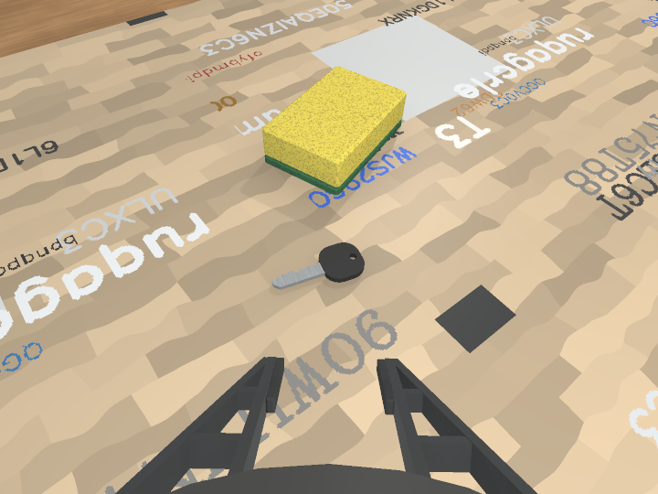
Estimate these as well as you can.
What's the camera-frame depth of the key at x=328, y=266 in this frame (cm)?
Roughly 26.1 cm from the viewpoint.
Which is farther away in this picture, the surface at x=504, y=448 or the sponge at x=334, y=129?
It would be the sponge at x=334, y=129.
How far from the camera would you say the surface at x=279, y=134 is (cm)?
The surface at x=279, y=134 sits about 29.2 cm away.
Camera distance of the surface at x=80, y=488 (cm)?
About 19.3 cm from the camera.
